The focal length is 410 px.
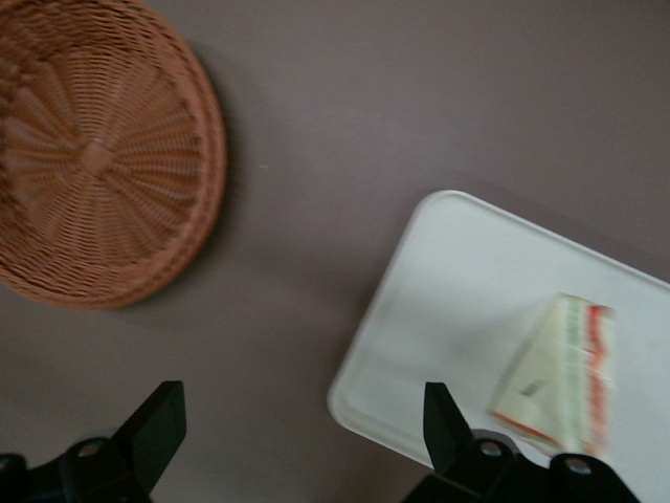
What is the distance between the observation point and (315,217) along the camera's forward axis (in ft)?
1.331

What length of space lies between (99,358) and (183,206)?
207 millimetres

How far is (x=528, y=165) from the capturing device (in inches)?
14.78

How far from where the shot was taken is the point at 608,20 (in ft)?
1.153

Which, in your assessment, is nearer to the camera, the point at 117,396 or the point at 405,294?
the point at 405,294

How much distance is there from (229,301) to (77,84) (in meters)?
0.265

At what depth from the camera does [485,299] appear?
0.394 meters

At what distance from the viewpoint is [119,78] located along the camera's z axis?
0.399 m

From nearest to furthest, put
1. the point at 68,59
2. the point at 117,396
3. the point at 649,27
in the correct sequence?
the point at 649,27
the point at 68,59
the point at 117,396

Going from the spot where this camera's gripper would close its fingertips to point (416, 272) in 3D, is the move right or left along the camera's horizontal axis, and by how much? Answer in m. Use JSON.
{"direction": "right", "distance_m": 0.089}

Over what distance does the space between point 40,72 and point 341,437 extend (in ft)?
1.596

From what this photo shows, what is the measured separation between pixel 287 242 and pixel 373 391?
0.177 meters

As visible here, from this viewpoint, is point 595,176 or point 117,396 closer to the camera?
point 595,176

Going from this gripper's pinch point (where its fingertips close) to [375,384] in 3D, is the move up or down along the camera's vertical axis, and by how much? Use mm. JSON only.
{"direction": "down", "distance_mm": 79}

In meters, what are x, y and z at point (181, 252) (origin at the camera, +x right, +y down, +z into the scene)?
(-0.144, -0.005, 0.372)

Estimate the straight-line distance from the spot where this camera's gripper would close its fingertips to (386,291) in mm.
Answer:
250

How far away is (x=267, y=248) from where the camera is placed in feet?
1.364

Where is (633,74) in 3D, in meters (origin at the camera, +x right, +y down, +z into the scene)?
(0.260, -0.160, 0.355)

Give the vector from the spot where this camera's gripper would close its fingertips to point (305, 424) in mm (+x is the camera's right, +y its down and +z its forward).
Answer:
(-23, 130, 276)

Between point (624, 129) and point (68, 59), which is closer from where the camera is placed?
point (624, 129)

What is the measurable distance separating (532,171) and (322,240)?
0.208m

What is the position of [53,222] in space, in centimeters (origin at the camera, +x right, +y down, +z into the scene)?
(-29.7, -3.6, 42.2)

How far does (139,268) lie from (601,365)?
464 mm

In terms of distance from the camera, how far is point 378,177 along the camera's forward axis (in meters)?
0.393

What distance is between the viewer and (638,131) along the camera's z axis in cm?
36.1

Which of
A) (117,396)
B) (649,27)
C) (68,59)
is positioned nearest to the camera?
(649,27)

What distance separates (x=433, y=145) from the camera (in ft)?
1.256
